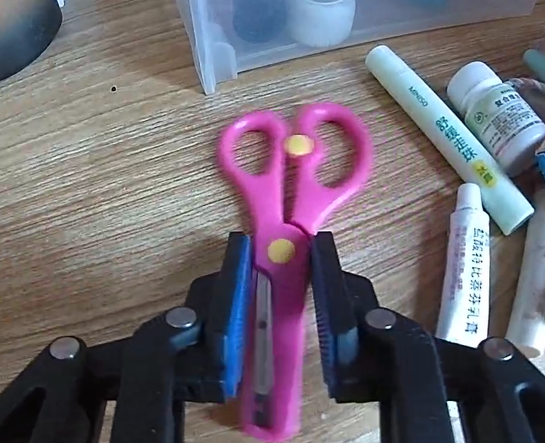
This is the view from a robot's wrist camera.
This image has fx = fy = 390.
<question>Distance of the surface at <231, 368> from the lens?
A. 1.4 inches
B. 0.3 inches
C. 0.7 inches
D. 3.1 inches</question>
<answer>D</answer>
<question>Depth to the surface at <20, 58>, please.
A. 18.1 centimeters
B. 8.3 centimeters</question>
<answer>A</answer>
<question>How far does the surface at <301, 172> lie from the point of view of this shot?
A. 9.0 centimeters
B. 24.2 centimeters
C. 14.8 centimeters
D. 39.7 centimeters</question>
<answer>C</answer>
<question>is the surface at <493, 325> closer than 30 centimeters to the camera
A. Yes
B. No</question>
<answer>A</answer>
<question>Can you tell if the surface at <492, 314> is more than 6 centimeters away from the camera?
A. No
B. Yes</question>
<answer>B</answer>
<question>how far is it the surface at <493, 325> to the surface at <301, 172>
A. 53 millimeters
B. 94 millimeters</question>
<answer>B</answer>
